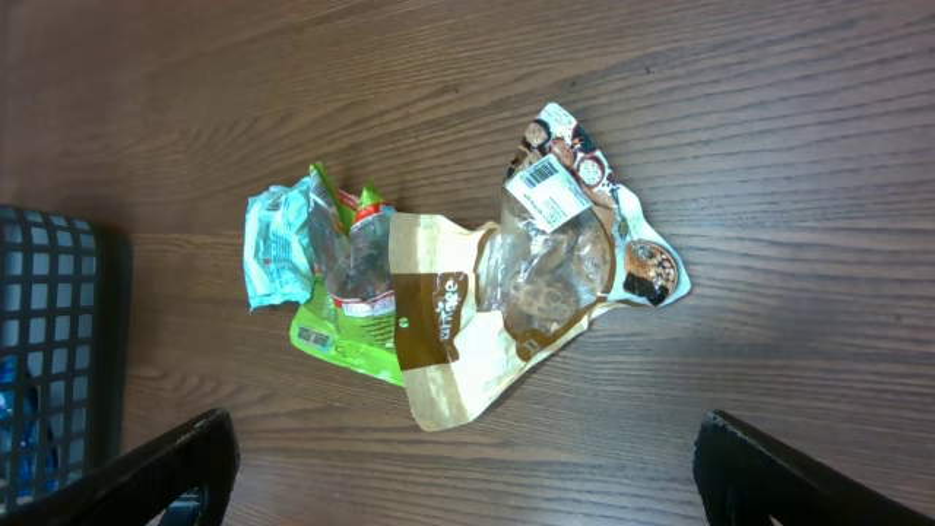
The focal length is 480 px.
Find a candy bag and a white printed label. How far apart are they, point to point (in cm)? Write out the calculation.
Candy bag: at (504, 287), depth ≈ 32.9 cm
White printed label: at (544, 187), depth ≈ 31.4 cm
Gap across the image ≈ 7.1 cm
Depth gap = 32.9 − 31.4 = 1.5 cm
Straight-line distance = √(gap across the image² + depth gap²) = √(7.1² + 1.5²) = 7.3 cm
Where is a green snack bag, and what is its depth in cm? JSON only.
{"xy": [342, 328], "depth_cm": 39.2}
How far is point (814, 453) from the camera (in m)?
0.28
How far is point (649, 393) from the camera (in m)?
0.32
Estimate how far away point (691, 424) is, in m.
0.31
